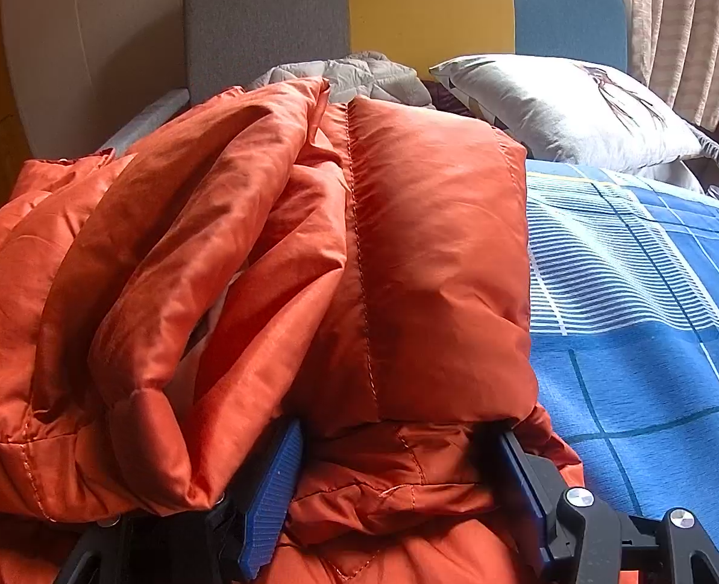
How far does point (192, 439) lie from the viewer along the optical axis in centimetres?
6.6

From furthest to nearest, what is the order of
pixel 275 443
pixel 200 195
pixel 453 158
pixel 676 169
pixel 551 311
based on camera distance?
pixel 676 169, pixel 551 311, pixel 453 158, pixel 275 443, pixel 200 195

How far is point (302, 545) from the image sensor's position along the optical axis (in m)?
0.086

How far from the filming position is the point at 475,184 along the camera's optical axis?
4.52 inches

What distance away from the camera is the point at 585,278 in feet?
0.577

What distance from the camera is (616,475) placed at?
10.2cm

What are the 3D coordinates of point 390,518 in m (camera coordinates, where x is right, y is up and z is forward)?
(0.007, -0.057, 0.083)

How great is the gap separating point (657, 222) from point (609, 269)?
0.110 metres

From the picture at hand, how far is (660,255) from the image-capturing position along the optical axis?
0.635 ft

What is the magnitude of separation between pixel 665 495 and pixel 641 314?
98 mm

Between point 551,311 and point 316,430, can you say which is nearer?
point 316,430

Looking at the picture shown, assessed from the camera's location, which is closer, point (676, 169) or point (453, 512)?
point (453, 512)

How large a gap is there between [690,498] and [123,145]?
27.16 inches

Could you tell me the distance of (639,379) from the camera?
0.130 meters

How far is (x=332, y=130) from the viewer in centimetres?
12.8

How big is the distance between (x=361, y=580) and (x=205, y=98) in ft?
2.861

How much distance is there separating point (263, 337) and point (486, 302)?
0.061m

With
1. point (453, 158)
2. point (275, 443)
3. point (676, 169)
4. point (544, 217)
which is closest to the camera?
point (275, 443)

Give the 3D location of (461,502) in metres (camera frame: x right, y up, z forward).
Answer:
(0.026, -0.055, 0.084)

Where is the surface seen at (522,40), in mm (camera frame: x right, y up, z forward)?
(355, 603, 666)

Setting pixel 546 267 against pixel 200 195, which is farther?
pixel 546 267

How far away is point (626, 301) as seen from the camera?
162mm

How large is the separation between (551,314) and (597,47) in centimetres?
97.0
